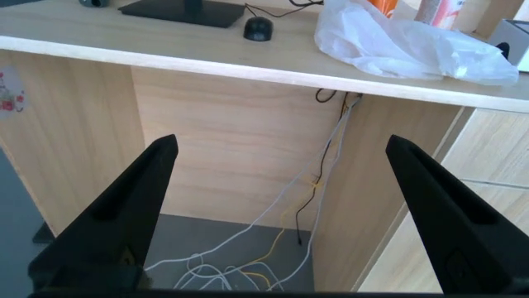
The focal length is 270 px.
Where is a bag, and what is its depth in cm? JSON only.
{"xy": [413, 43], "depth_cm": 33.8}
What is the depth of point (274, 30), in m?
0.517
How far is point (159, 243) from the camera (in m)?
1.109
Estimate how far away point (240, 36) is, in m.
0.458
